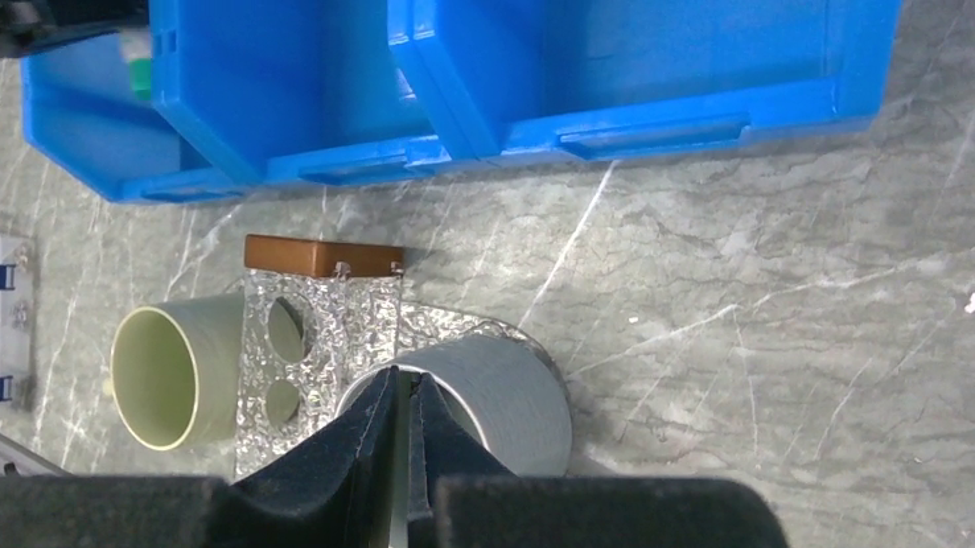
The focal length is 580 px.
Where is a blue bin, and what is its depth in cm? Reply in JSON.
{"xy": [556, 77], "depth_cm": 30.1}
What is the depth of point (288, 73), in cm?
35.5
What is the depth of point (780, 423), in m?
0.259
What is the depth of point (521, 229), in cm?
31.9
